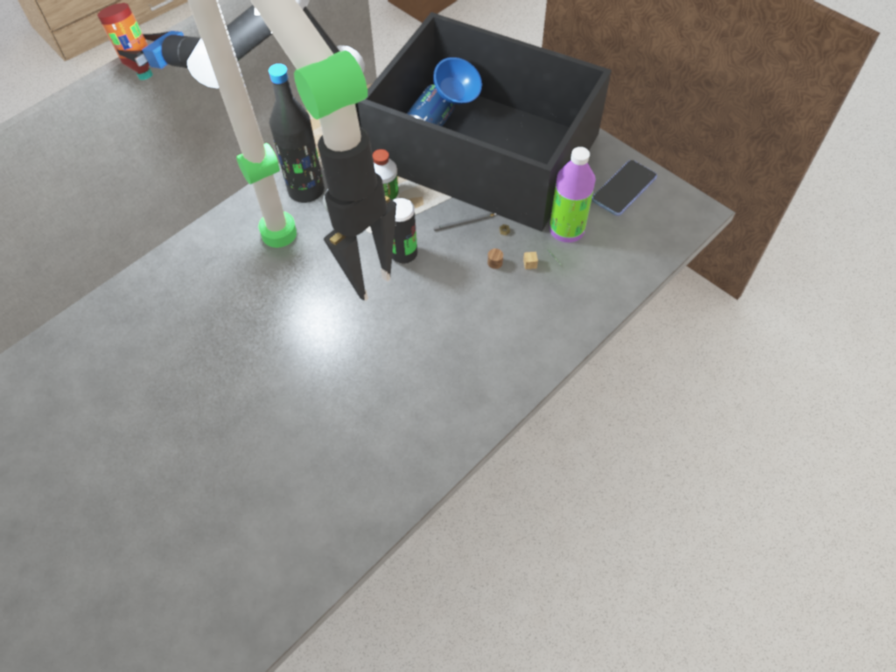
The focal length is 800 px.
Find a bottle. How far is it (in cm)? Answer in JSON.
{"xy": [572, 198], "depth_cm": 144.9}
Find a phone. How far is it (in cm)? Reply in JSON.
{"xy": [624, 187], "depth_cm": 161.9}
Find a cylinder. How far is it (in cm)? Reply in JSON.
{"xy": [495, 258], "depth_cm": 150.6}
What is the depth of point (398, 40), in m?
2.884
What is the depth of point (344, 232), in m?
0.950
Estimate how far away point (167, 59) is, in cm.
152.6
